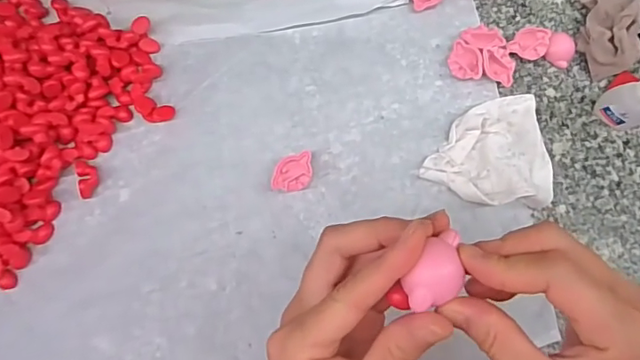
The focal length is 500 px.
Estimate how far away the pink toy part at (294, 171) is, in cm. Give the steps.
Edge pixels: (272, 173), (313, 172)
True size ≈ 3.3 cm
Apparent size = sqrt((313 - 272)^2 + (173 - 172)^2) = 41 px
Distance from the camera = focal length * true size / apparent size = 500 * 3.3 / 41 = 40.2 cm
